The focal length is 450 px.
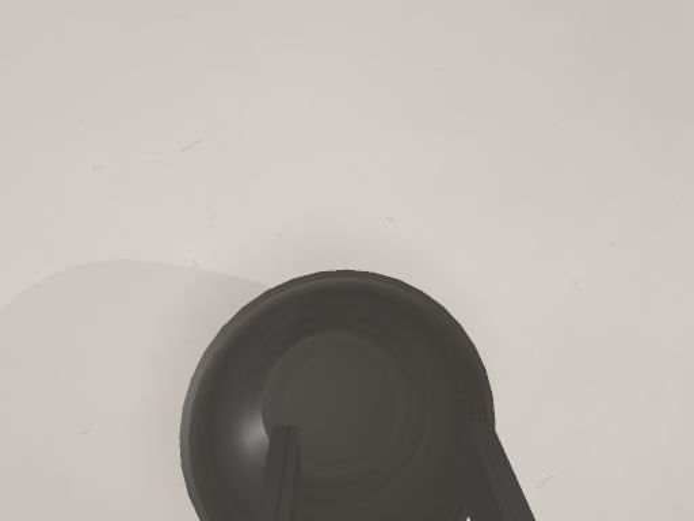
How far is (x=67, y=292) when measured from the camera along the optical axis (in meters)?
0.190

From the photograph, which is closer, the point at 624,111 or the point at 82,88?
the point at 82,88

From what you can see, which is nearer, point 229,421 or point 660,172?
point 229,421

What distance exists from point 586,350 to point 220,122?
0.208 meters

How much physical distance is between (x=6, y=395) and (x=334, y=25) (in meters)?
0.215

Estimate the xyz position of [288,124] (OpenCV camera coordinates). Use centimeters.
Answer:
(-2.7, -6.3, 20.9)

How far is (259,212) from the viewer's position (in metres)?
0.205

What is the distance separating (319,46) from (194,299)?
0.130 meters

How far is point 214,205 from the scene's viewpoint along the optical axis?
0.662 feet

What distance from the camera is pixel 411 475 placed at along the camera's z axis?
0.194m

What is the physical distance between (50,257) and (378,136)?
0.502 feet

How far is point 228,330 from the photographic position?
160 mm

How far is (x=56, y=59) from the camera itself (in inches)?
7.67

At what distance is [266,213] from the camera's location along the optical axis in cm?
20.5

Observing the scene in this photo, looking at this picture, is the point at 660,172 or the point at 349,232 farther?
the point at 660,172

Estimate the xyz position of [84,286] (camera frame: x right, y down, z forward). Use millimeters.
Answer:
(-111, 11, 191)

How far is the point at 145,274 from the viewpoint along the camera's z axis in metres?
0.195
